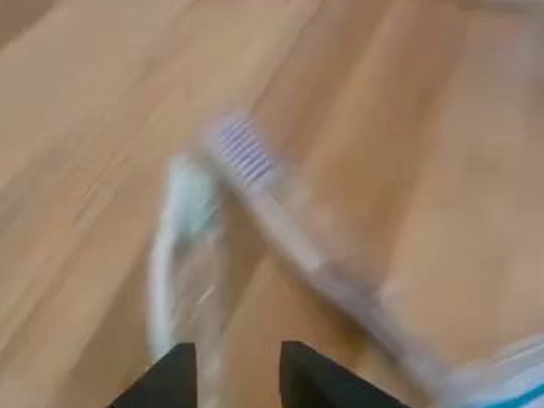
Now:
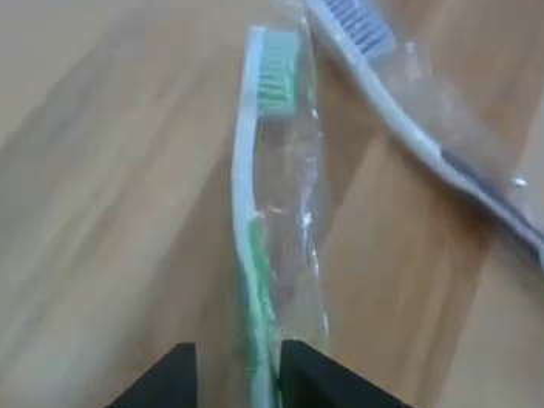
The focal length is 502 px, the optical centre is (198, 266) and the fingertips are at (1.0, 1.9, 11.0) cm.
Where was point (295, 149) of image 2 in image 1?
[195, 267]
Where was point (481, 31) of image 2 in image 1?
[356, 161]
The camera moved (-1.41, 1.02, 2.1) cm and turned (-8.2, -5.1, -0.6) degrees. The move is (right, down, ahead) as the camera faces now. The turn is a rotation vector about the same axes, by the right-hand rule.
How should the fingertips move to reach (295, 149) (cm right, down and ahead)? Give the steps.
Match in image 1: (195, 267)
Lens distortion: small
Without the rotation = (195, 267) rotated by (8.2, 5.1, 0.6) degrees = (240, 195)
Shift in x = 240 - 295 = -55 px
Pixels from centre = 240 - 198 = 42 px
Depth = (focal length * move right - pixels from centre * move ahead) / shift = (502 * (-1.41) - 42 * 2.1) / (-55) = (-707.82 - 88.2) / (-55) = -796.02 / (-55) = 14.5 cm
Right of the camera = (x - centre x) * depth / focal length = (295 - 198) * 14.5 / 502 = 2.8 cm
Down from the camera = (y - centre y) * depth / focal length = (149 - 266) * 14.5 / 502 = -3.4 cm
From the fingertips = (right, down, depth) - fingertips = (2.8, -3.4, 14.5) - (1.0, 1.9, 11.0) = (1.8, -5.3, 3.5) cm
Between the fingers? no
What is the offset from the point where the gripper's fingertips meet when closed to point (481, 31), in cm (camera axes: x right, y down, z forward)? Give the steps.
Match in image 1: (356, 161)
Lens distortion: small
Without the rotation = (356, 161) rotated by (8.2, 5.1, 0.6) degrees = (416, 80)
Shift in x = 416 - 481 = -65 px
Pixels from centre = 416 - 198 = 218 px
Depth = (focal length * move right - pixels from centre * move ahead) / shift = (502 * (-1.41) - 218 * 2.1) / (-65) = (-707.82 - 457.8) / (-65) = -1165.62 / (-65) = 17.9 cm
Right of the camera ~ 10.2 cm
Down from the camera ~ -8.5 cm
From the fingertips = (right, down, depth) - fingertips = (10.2, -8.5, 17.9) - (1.0, 1.9, 11.0) = (9.2, -10.4, 6.9) cm
Between the fingers? no
